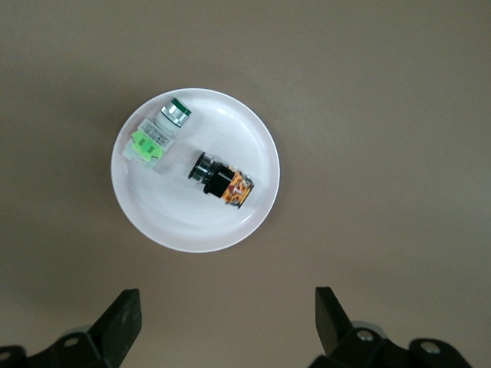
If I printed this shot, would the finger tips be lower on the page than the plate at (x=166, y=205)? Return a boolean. True
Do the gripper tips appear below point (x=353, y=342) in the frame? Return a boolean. False
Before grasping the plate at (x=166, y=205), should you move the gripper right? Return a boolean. False
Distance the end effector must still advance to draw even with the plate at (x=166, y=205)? 18.9 centimeters
